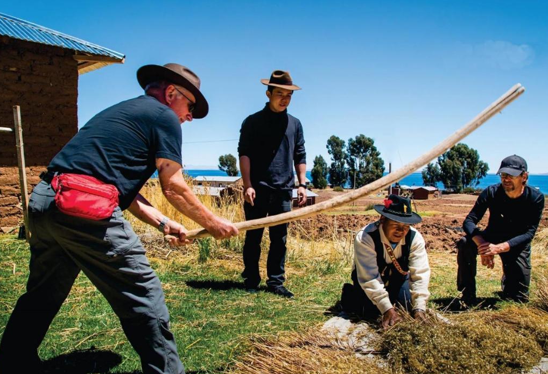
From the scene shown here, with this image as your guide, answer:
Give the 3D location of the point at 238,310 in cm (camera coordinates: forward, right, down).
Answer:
(411, -32, 110)

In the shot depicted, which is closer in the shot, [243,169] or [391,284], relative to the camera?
[391,284]

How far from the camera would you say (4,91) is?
767cm

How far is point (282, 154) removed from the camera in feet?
15.3

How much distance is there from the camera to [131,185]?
251cm

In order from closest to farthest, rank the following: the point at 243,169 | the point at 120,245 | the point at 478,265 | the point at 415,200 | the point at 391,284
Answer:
the point at 120,245, the point at 391,284, the point at 243,169, the point at 478,265, the point at 415,200

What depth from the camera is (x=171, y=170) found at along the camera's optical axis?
2482 mm

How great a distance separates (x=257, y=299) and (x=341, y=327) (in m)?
1.15

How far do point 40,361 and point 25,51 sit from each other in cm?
648

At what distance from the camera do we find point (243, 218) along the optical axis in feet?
24.9

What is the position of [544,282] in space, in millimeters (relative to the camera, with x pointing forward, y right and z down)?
(4149, 2435, 863)

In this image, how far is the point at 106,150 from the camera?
7.95ft

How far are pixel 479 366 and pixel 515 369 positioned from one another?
0.26 meters

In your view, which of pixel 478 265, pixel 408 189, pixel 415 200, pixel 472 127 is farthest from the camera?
pixel 415 200

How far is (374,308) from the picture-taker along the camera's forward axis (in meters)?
3.67

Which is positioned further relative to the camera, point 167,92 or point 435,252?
point 435,252

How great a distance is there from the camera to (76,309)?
13.5 ft

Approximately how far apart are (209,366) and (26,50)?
23.1 ft

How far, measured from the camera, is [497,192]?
14.5ft

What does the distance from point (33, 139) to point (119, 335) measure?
5.60 metres

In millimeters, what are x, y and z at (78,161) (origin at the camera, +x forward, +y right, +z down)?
(2377, -991, -128)

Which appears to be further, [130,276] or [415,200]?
[415,200]

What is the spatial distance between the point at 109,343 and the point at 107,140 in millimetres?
1699
